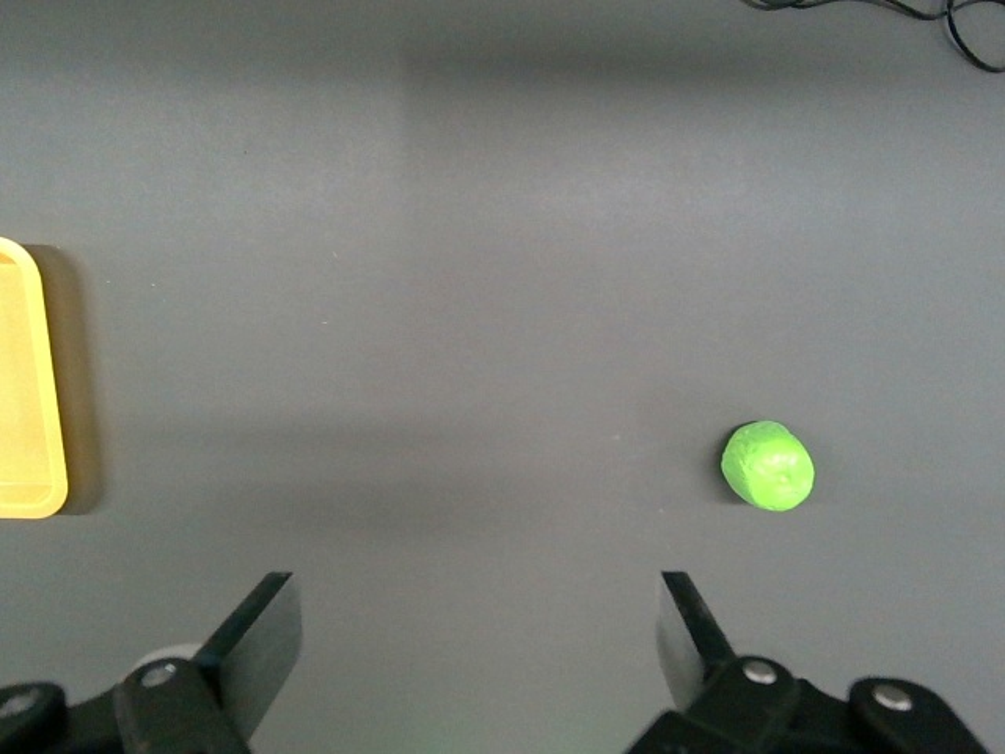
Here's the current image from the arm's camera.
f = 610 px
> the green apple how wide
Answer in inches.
3.1 inches
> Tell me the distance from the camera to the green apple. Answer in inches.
20.2 inches
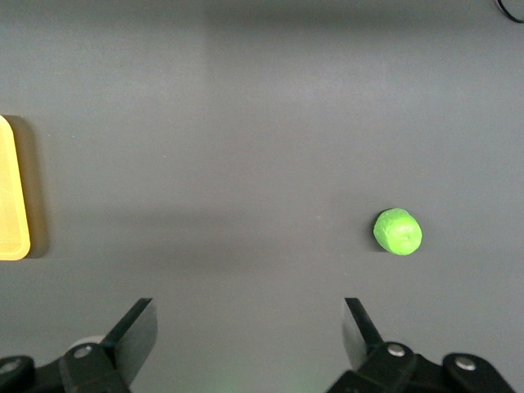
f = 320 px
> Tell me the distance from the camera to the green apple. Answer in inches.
20.0 inches
